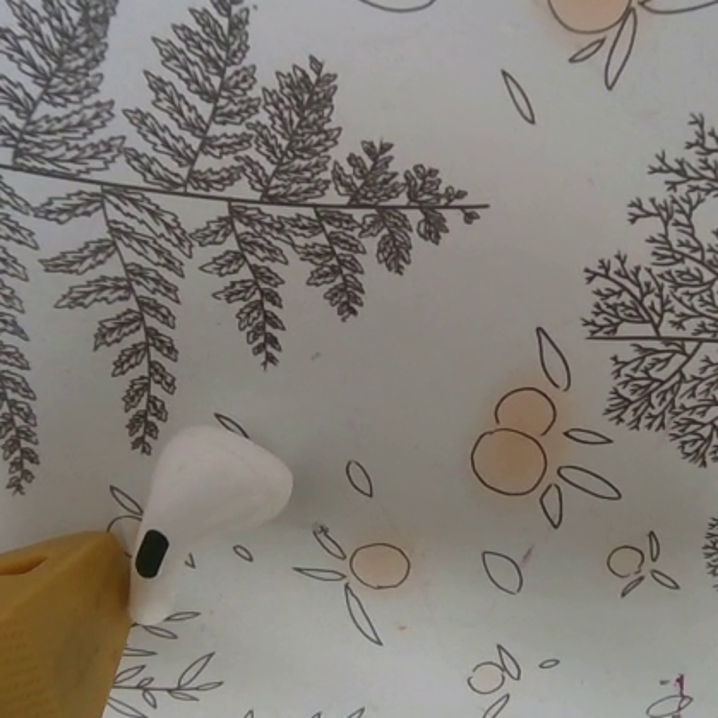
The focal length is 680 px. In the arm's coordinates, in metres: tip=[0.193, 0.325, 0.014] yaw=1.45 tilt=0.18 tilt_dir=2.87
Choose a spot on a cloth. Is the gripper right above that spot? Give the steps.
Cloth: at (576, 254)
Going straight down, the gripper lands at: (443, 552)
Gap right in the picture ≈ 0.017 m
Gap up in the picture ≈ 0.043 m
Picture right, in the arm's axes = (cos(yaw), sin(yaw)) = (cos(1.45), sin(1.45)) = (0.121, 0.993)
Picture up, in the arm's axes = (-sin(yaw), cos(yaw)) = (-0.993, 0.121)
Move = gap right * picture right + gap up * picture up = 0.017 * (0.121, 0.993) + 0.043 * (-0.993, 0.121) = (-0.041, 0.022) m
Target = tip + move = (0.193, 0.325) + (-0.041, 0.022) = (0.152, 0.347) m
Length of the move = sqrt((-0.041)^2 + 0.022^2) = 0.047 m
Lined up (within 0.02 m)? 0.047 >= 0.02, so no
